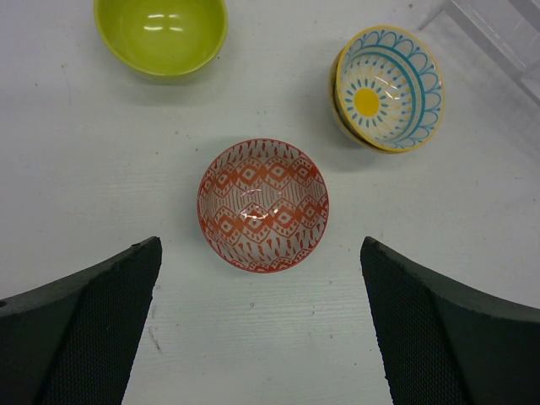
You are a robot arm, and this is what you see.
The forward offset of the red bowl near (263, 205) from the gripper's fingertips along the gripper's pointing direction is 141 mm.
